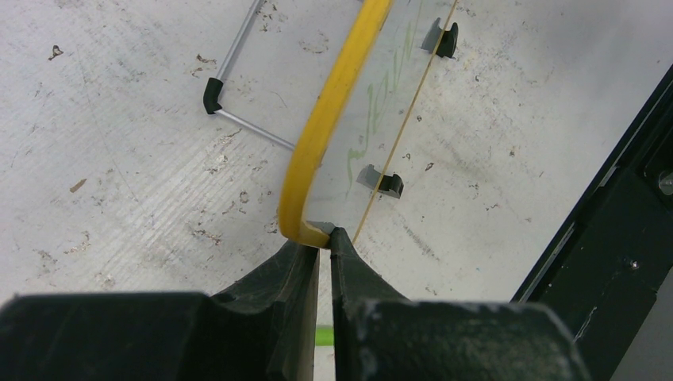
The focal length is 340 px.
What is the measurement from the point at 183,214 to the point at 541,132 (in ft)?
1.158

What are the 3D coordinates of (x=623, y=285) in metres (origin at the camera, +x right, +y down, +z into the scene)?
(0.324, 0.101, 0.380)

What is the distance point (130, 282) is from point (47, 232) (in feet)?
0.207

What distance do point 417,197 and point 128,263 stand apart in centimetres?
23.7

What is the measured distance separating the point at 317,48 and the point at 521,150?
0.228 metres

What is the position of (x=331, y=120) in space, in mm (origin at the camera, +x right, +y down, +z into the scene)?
(-1, -15, 71)

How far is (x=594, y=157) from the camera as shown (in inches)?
14.82

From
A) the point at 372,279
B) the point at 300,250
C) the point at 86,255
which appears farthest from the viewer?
the point at 86,255

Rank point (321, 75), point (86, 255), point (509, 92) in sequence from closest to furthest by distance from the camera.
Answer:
1. point (86, 255)
2. point (321, 75)
3. point (509, 92)

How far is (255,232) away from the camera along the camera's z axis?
270 millimetres

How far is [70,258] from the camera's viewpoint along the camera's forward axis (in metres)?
0.234

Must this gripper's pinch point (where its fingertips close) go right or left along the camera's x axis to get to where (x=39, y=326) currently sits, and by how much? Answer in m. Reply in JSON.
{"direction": "left", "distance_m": 0.023}

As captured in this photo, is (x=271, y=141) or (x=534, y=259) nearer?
(x=271, y=141)

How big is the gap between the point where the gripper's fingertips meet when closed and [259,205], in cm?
13.4

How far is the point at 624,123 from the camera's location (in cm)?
39.0

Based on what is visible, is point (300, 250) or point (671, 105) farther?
point (671, 105)

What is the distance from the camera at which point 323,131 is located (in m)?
0.071

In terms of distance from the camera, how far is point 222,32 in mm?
266

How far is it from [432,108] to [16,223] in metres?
0.332

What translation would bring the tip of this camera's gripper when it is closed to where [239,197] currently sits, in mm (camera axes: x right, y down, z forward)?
(-69, -15, 118)

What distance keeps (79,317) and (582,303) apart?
0.452 meters

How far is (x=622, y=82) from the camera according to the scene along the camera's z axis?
1.281 feet

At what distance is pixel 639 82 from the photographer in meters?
0.398

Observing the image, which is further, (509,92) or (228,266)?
(509,92)

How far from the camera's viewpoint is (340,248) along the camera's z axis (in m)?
0.116

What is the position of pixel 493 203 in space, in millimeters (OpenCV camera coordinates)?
(156, 8, 336)

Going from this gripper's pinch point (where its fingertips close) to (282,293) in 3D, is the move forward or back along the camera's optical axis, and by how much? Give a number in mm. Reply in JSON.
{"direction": "back", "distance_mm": 70}
